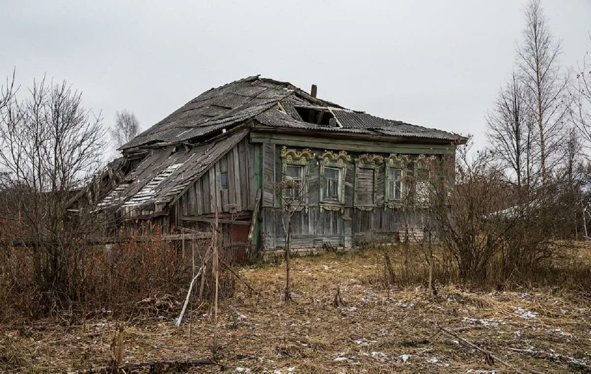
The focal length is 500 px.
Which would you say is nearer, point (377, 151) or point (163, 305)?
point (163, 305)

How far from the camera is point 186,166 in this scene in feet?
46.0

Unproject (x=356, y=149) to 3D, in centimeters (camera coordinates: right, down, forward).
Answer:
(188, -117, 1543)

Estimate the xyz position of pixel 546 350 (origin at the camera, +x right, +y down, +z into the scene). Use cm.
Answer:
(295, 191, 585)

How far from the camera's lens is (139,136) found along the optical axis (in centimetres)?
2281

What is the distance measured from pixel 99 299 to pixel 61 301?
0.50 meters

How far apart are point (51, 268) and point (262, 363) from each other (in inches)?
143

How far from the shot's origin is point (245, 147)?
45.8ft

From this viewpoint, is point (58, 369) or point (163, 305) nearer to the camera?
point (58, 369)

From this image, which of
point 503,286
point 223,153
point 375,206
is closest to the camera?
point 503,286

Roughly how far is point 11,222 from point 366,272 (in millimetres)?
7541

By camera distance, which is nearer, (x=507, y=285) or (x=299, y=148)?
(x=507, y=285)

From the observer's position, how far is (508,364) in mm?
5238

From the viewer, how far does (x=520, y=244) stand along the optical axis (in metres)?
9.42

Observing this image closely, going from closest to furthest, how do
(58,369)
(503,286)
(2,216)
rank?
1. (58,369)
2. (2,216)
3. (503,286)

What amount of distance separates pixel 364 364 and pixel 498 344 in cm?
188

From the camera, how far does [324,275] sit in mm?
11430

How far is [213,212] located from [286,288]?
5218 millimetres

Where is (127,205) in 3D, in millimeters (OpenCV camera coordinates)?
(-4332, 476, 12836)

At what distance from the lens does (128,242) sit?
315 inches

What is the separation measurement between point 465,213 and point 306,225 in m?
6.09

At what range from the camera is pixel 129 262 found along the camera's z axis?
7.57m

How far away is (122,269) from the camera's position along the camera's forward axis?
744 cm
